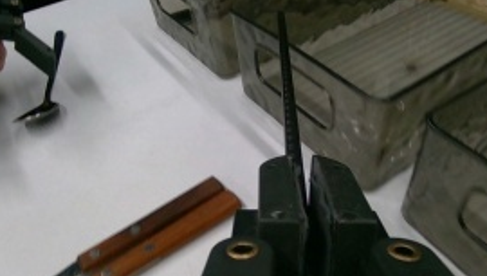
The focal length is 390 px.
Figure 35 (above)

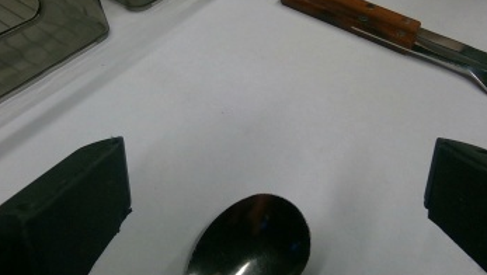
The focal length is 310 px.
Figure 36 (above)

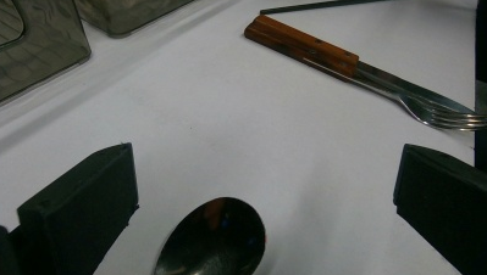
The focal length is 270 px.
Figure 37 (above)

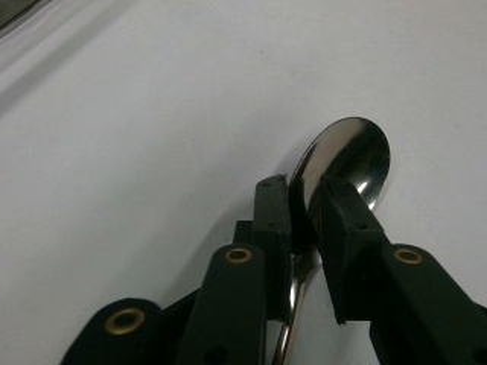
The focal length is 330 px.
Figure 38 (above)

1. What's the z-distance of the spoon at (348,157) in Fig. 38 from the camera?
4.0 inches
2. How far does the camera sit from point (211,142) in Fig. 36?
6.1 inches
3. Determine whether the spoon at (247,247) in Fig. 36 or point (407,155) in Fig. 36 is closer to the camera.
the spoon at (247,247) in Fig. 36
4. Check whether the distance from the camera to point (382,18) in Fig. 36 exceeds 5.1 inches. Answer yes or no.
yes
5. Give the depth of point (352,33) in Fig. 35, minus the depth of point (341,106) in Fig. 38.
9.9 inches
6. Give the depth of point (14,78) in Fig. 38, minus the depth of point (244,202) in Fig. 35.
-4.2 inches
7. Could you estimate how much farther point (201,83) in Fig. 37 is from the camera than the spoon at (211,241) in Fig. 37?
3.1 inches
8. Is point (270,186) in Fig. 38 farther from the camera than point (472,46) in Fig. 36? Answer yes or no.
no
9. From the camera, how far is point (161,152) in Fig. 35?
11.9 inches
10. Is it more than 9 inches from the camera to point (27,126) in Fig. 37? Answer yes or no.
no
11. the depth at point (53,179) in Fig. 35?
11.8 inches
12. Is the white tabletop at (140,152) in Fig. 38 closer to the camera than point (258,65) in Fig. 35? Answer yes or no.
yes
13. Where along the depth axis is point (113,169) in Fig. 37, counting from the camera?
2.8 inches
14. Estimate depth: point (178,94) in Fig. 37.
7.1 inches
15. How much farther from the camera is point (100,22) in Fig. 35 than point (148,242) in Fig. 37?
14.3 inches
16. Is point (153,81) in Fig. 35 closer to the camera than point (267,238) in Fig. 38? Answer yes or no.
no
